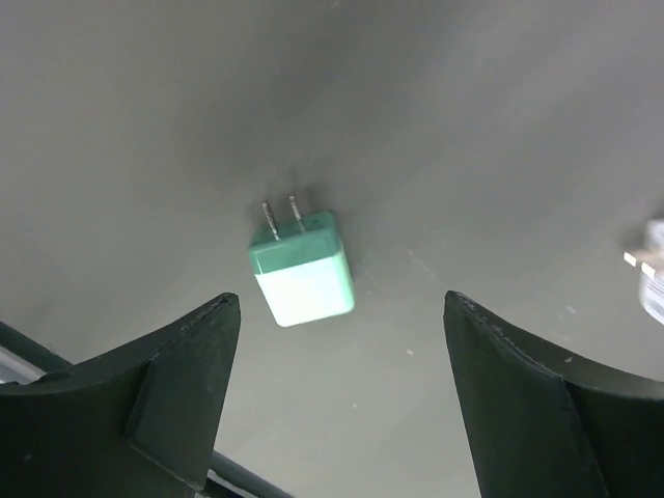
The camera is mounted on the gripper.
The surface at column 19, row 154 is 0.0 cm above the tabletop.
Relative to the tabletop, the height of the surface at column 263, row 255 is 2.5 cm.
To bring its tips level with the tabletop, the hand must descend 6.2 cm.
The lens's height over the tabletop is 19.0 cm.
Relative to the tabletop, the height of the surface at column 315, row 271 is 2.7 cm.
